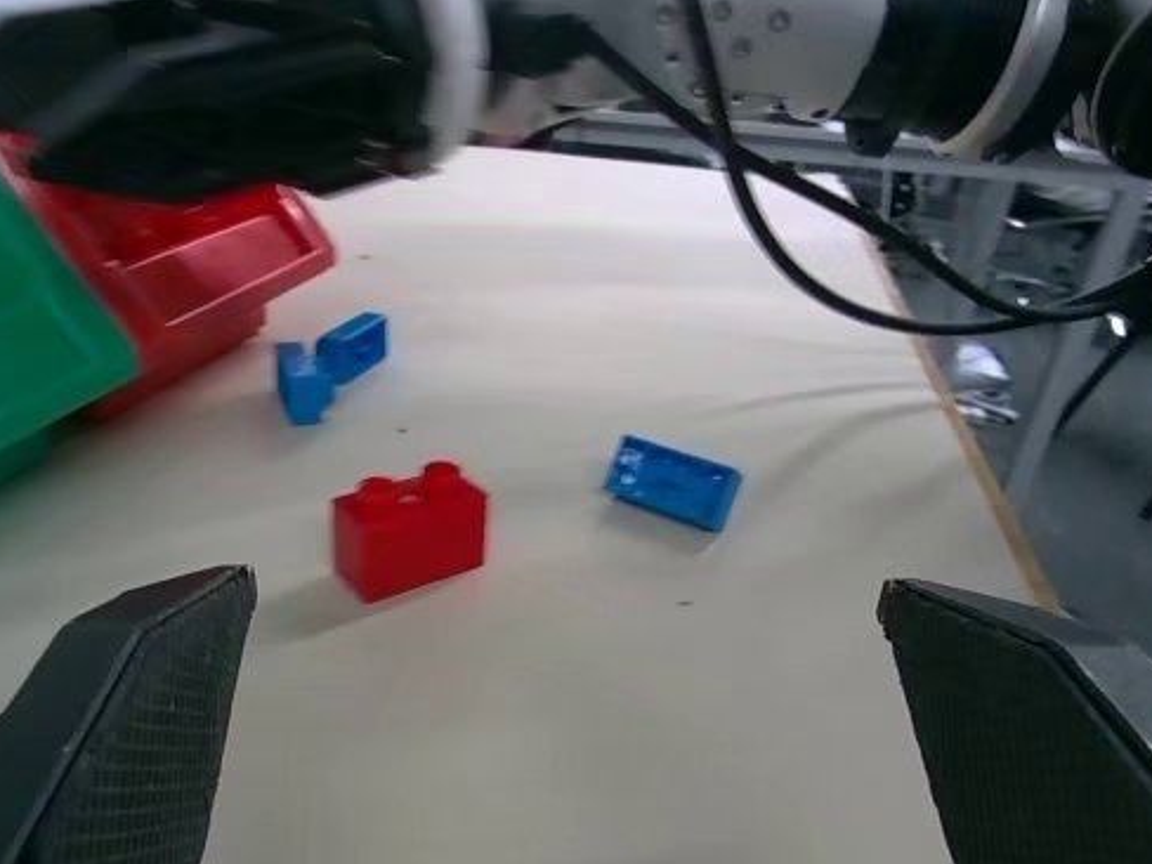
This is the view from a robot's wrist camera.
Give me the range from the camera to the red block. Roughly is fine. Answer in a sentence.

The depth is 21cm.

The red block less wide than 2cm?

Nope

